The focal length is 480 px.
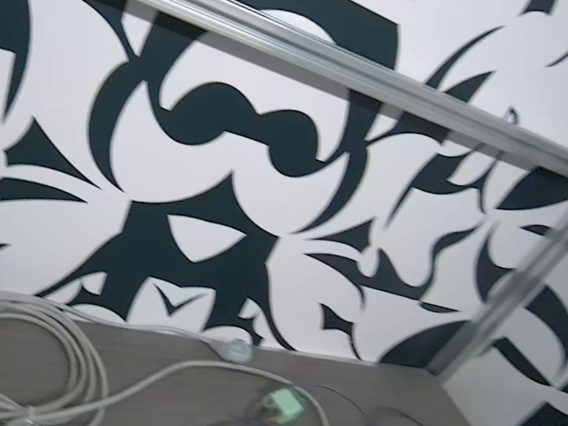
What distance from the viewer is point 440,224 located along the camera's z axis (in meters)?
0.84

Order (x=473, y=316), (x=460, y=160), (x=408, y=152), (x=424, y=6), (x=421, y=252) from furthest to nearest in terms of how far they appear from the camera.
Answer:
1. (x=473, y=316)
2. (x=421, y=252)
3. (x=460, y=160)
4. (x=408, y=152)
5. (x=424, y=6)

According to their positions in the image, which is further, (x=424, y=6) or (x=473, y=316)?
(x=473, y=316)

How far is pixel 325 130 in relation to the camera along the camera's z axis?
658 millimetres

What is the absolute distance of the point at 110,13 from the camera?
47.4 centimetres

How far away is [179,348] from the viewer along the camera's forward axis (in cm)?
66.2

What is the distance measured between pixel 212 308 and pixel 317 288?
0.575ft

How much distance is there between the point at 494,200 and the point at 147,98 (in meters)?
0.58

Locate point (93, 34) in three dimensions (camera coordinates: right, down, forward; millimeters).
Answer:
(-192, -168, 475)

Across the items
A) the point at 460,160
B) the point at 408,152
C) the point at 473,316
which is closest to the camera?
the point at 408,152

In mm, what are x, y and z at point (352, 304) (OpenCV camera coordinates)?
(108, 150, 861)

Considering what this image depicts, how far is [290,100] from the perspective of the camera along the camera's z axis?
24.21 inches

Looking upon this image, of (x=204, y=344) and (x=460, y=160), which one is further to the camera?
(x=460, y=160)

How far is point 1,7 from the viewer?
0.43 metres

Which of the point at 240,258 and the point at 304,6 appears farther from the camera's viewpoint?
the point at 240,258

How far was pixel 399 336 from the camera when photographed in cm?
95.8

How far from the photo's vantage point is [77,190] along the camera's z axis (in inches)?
21.51

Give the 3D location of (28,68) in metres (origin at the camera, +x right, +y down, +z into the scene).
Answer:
(-0.258, -0.139, 0.461)

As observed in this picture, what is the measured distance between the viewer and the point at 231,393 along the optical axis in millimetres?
643

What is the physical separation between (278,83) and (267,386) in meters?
0.39

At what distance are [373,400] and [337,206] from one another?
0.31m

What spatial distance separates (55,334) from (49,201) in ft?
0.52

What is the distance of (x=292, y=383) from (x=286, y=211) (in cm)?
24.5
